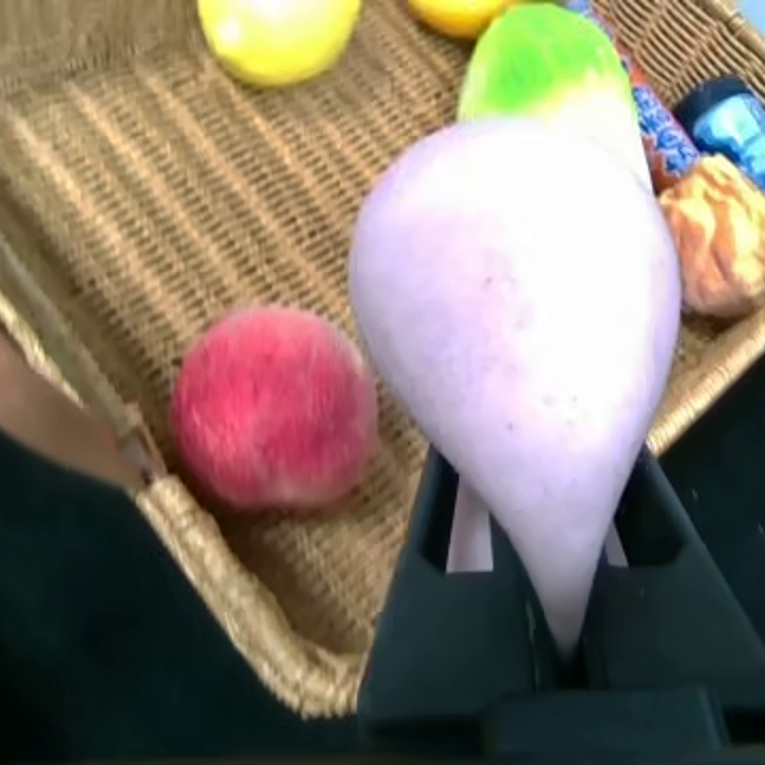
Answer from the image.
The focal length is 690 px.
Operator: Any idea how wide the red peach is?
A. 9.5 cm
B. 6.2 cm
C. 2.7 cm
D. 4.1 cm
Robot: B
Operator: Estimate depth: the red peach.
A. 7.1 cm
B. 11.9 cm
C. 19.8 cm
Robot: C
